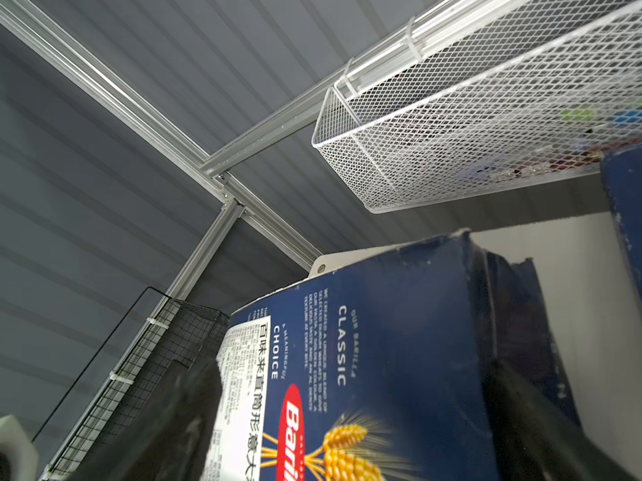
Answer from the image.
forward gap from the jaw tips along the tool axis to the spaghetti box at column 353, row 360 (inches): 0.3
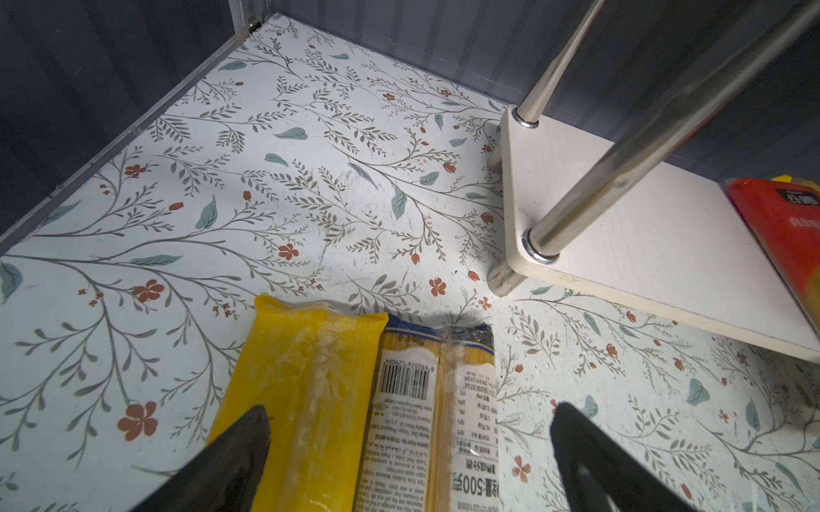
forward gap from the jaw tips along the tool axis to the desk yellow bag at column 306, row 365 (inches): 2.6
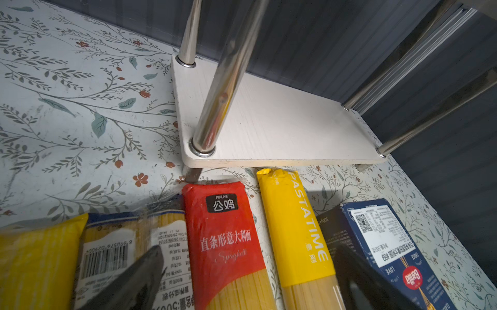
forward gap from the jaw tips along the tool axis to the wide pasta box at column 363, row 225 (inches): 4.2
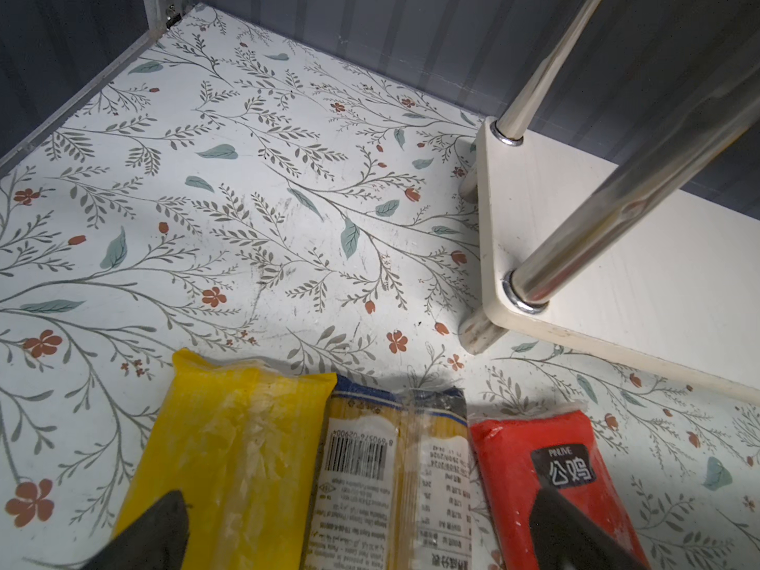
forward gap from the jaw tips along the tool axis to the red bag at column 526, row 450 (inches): 3.4
